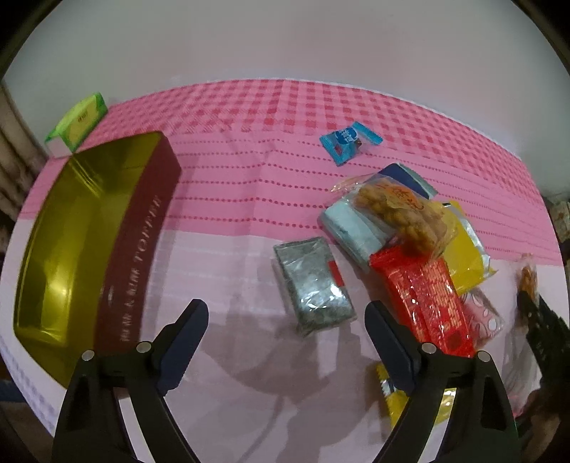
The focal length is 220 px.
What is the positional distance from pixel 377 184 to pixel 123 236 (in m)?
0.192

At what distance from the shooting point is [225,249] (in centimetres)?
16.8

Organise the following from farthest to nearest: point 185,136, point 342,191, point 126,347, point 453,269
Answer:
point 185,136 > point 342,191 > point 453,269 > point 126,347

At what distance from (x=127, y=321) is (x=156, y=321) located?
0.085ft

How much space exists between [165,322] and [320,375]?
4.76 inches

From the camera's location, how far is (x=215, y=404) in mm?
117

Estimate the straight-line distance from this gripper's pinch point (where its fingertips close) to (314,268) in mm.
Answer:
26

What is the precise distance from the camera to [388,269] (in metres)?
0.132

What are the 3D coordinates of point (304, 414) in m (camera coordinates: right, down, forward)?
(0.013, 0.120, 0.116)

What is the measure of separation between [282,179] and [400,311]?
0.489ft

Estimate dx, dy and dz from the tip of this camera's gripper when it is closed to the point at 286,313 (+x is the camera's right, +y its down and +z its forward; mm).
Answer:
(1, 16, 18)

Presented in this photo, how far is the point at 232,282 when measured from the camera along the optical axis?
0.515 feet

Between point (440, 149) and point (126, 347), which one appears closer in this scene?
point (126, 347)

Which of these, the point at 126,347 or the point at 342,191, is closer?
the point at 126,347

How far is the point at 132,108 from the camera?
0.286 m

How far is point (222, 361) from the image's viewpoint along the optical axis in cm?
13.2

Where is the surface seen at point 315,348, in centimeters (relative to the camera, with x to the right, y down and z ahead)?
(2.1, 7.5, 13.7)

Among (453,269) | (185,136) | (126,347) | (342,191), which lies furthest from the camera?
(185,136)

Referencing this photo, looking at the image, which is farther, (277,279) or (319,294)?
(277,279)

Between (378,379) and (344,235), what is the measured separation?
4.39 inches

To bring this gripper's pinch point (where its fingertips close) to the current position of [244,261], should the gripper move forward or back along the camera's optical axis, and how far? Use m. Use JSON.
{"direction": "forward", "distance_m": 0.033}

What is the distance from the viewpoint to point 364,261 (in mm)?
149

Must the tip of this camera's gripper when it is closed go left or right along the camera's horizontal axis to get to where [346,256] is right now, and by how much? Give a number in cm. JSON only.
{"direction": "right", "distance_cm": 4.8}

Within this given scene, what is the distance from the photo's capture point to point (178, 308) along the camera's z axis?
5.78 inches

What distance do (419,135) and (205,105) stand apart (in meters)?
0.316

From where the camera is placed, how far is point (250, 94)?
27.6 centimetres

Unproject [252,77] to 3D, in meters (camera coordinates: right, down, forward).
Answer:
(-0.057, -0.286, 0.303)
